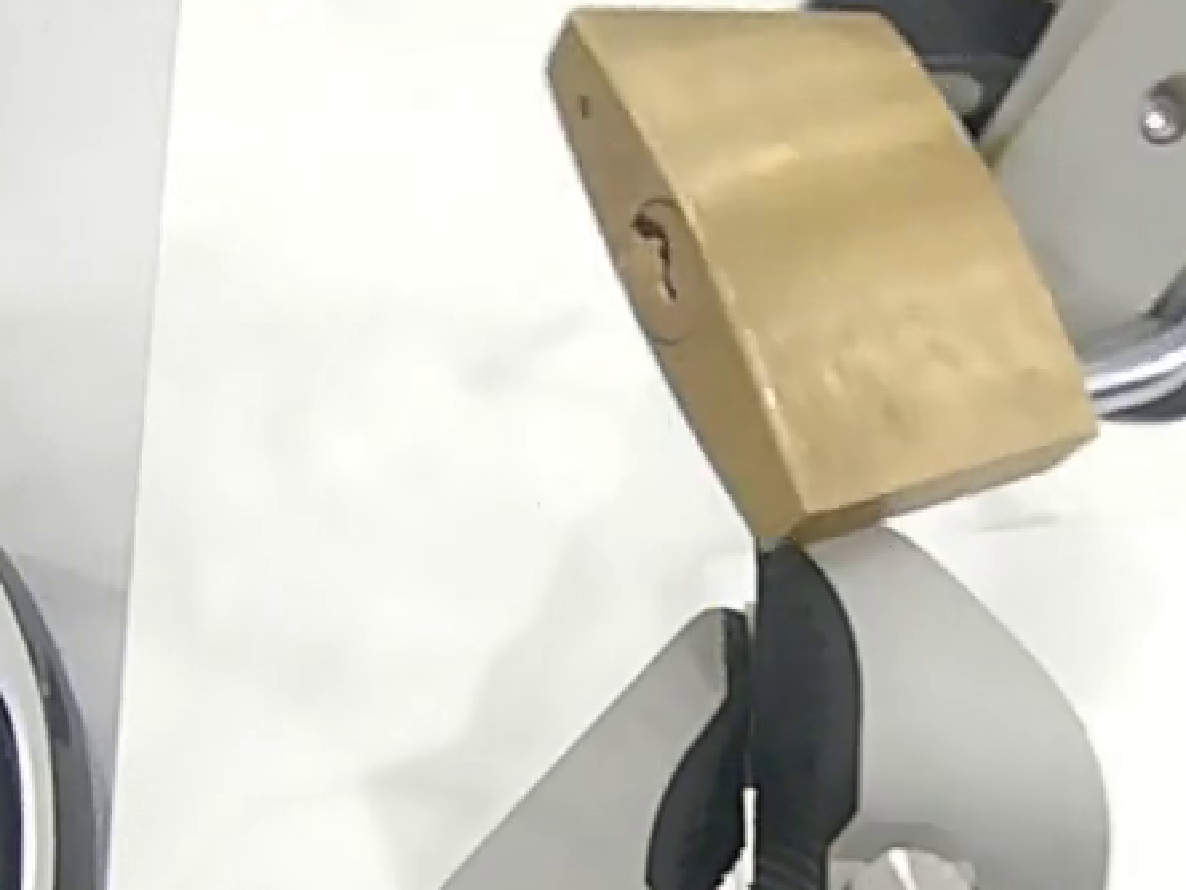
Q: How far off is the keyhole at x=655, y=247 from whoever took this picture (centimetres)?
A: 11.1
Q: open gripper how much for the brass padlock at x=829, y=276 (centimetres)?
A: 3.3
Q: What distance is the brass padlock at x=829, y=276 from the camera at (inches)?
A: 4.2
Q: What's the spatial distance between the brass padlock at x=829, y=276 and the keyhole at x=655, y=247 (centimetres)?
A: 1.6
